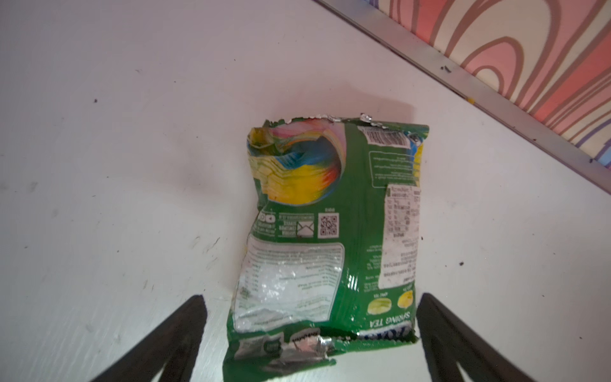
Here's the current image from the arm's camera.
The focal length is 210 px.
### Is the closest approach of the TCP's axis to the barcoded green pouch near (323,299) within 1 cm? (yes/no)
No.

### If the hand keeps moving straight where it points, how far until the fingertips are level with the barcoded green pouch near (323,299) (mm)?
20

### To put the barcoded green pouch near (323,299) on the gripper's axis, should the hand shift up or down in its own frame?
down

